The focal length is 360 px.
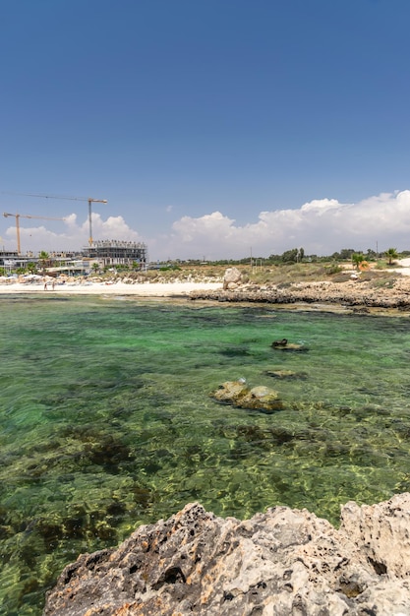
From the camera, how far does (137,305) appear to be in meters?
42.6

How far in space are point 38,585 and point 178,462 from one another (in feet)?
11.4

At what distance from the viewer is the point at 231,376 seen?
1408 centimetres

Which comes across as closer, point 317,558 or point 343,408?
point 317,558

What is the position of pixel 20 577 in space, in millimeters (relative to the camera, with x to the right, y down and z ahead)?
(-2431, 3536, 4738)

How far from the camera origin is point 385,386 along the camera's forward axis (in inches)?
501

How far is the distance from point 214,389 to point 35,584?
8349 mm

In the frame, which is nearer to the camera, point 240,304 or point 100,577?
point 100,577

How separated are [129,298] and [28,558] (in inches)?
1869

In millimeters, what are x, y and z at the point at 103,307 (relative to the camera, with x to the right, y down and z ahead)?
(-11638, -56, 41406)

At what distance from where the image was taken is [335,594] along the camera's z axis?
8.95ft

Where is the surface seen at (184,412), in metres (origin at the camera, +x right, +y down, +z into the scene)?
(-0.59, 3.02, 10.38)

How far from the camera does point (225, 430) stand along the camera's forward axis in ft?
30.1

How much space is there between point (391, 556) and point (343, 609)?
130cm

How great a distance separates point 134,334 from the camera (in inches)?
959

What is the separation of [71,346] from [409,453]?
1705 centimetres

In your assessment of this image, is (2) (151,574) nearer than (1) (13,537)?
Yes

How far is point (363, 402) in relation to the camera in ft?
36.2

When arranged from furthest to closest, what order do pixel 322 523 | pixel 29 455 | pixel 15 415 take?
1. pixel 15 415
2. pixel 29 455
3. pixel 322 523

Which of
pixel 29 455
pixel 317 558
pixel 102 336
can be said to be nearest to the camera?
pixel 317 558

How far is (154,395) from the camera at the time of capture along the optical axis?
1197 cm

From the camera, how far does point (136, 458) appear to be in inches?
310

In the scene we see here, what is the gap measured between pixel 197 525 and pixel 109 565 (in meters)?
0.99
